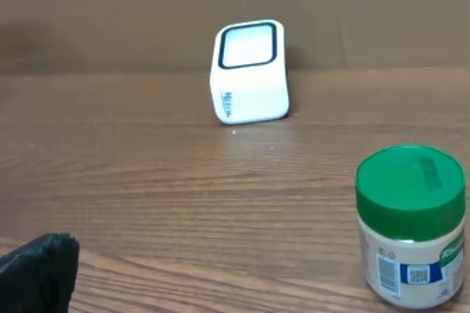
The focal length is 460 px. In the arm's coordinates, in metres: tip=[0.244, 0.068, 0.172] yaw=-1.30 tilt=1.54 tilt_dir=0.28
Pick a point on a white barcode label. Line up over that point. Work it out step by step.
White barcode label: at (388, 267)
Spot straight below the gripper: below the picture
Gap right in the picture ≈ 0.034 m
Gap up in the picture ≈ 0.129 m
Picture right, in the arm's axes = (cos(yaw), sin(yaw)) = (cos(-1.30), sin(-1.30)) = (0.267, -0.964)
Picture up, in the arm's axes = (-sin(yaw), cos(yaw)) = (0.964, 0.267)
Move = gap right × picture right + gap up × picture up = 0.034 × (0.267, -0.964) + 0.129 × (0.964, 0.267) = (0.133, 0.002) m
Goal = tip + move = (0.244, 0.068) + (0.133, 0.002) = (0.377, 0.070) m
Distance to move = √(0.133² + 0.002²) = 0.133 m
Lined up before moving (within 0.02 m)? 0.133 ≥ 0.02, so no
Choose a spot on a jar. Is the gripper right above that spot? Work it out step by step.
Jar: at (409, 176)
Spot straight below the gripper: below the picture
Gap right in the picture ≈ 0.053 m
Gap up in the picture ≈ 0.156 m
Picture right, in the arm's axes = (cos(yaw), sin(yaw)) = (cos(-1.30), sin(-1.30)) = (0.267, -0.964)
Picture up, in the arm's axes = (-sin(yaw), cos(yaw)) = (0.964, 0.267)
Move = gap right × picture right + gap up × picture up = 0.053 × (0.267, -0.964) + 0.156 × (0.964, 0.267) = (0.165, -0.009) m
Goal = tip + move = (0.244, 0.068) + (0.165, -0.009) = (0.409, 0.059) m
Distance to move = √(0.165² + (-0.009)²) = 0.165 m
Lined up (within 0.02 m)? 0.165 ≥ 0.02, so no
